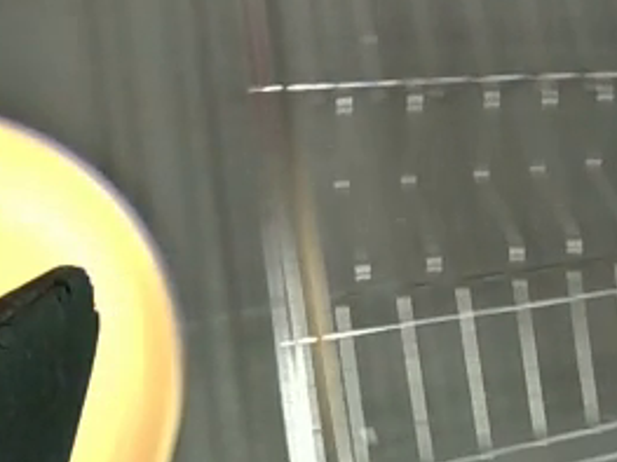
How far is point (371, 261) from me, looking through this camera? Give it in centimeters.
42.9 cm

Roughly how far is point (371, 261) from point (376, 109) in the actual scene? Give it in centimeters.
7.3 cm

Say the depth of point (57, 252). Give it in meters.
0.367 m

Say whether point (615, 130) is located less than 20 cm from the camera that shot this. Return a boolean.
false

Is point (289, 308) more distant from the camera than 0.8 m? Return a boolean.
false

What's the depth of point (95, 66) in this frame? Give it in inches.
15.5 in

